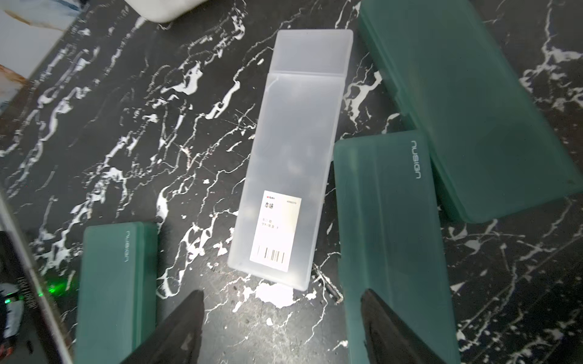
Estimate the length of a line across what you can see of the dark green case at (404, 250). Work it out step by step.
Physical span ≈ 6.9 cm
Edge pixels: (340, 259), (442, 246)
Apparent span = √((442 - 340)² + (259 - 246)²) = 103 px
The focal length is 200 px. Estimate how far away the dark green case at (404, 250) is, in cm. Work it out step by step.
Distance from the camera = focal length · physical span / apparent span = 200 · 6.9 / 103 = 13.4 cm
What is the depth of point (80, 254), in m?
0.239
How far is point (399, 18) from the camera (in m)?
0.169
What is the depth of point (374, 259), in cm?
14.7
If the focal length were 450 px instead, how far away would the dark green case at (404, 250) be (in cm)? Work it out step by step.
Distance from the camera = focal length · physical span / apparent span = 450 · 6.9 / 103 = 30.1 cm
